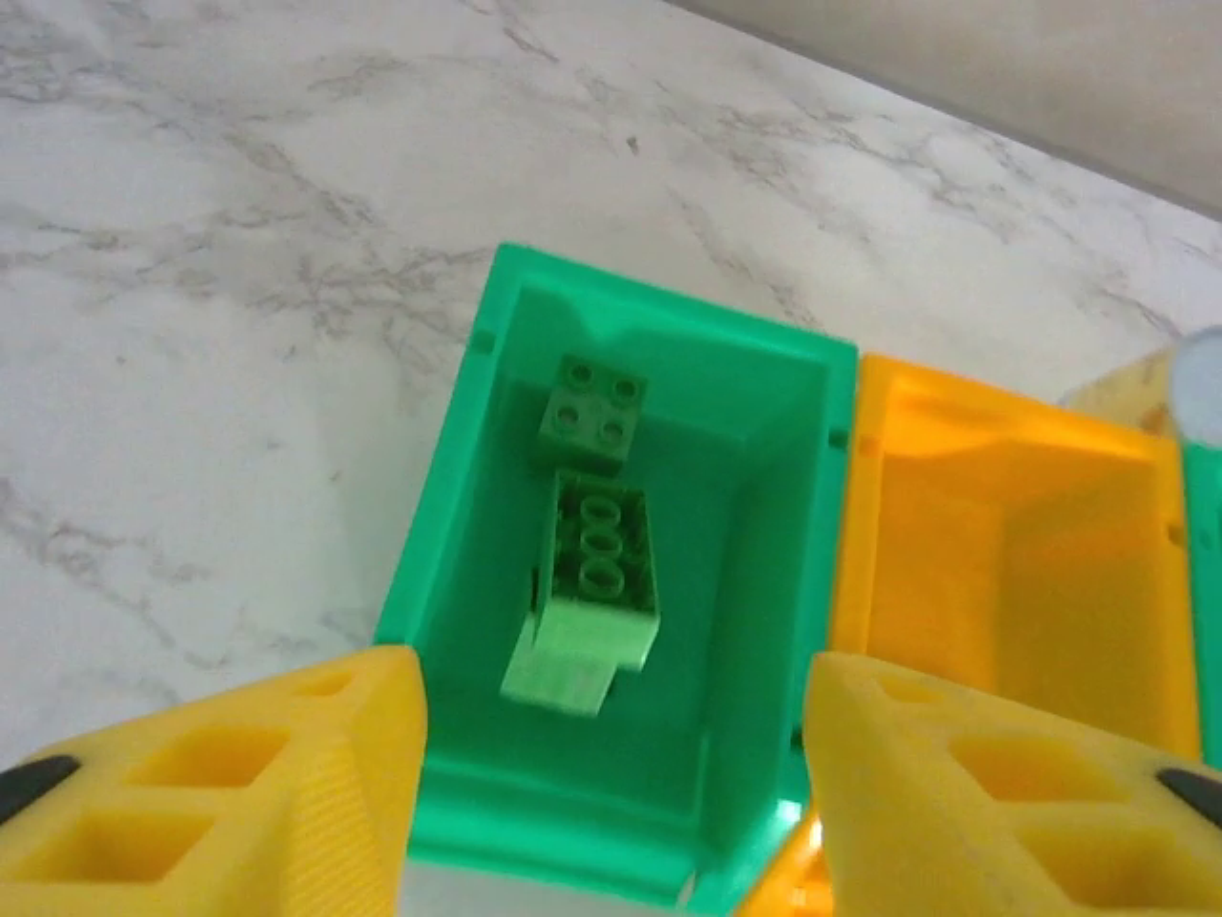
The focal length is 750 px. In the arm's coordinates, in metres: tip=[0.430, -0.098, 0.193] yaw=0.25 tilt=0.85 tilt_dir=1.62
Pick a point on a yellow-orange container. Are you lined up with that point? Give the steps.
Yellow-orange container: at (1016, 562)
Going straight down, the gripper lands at: (515, 693)
Offset right in the image ≈ 0.205 m
Offset up in the image ≈ 0.053 m
Image right, in the arm's axes = (cos(yaw), sin(yaw)) = (cos(0.25), sin(0.25)) = (0.969, 0.247)
Image up, in the arm's axes = (-sin(yaw), cos(yaw)) = (-0.247, 0.969)
Move = offset right × image right + offset up × image up = 0.205 × (0.969, 0.247) + 0.053 × (-0.247, 0.969) = (0.186, 0.102) m
Goal = tip + move = (0.430, -0.098) + (0.186, 0.102) = (0.616, 0.004) m
Length of the move = √(0.186² + 0.102²) = 0.212 m
Lined up (within 0.02 m)? 0.212 ≥ 0.02, so no
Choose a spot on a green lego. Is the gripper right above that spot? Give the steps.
Green lego: at (592, 415)
Going straight down, the gripper lands at: (515, 693)
Offset right in the image ≈ 0.022 m
Offset up in the image ≈ 0.091 m
Image right, in the arm's axes = (cos(yaw), sin(yaw)) = (cos(0.25), sin(0.25)) = (0.969, 0.247)
Image up, in the arm's axes = (-sin(yaw), cos(yaw)) = (-0.247, 0.969)
Move = offset right × image right + offset up × image up = 0.022 × (0.969, 0.247) + 0.091 × (-0.247, 0.969) = (-0.001, 0.094) m
Goal = tip + move = (0.430, -0.098) + (-0.001, 0.094) = (0.429, -0.004) m
Length of the move = √((-0.001)² + 0.094²) = 0.094 m
Lined up (within 0.02 m)? 0.094 ≥ 0.02, so no
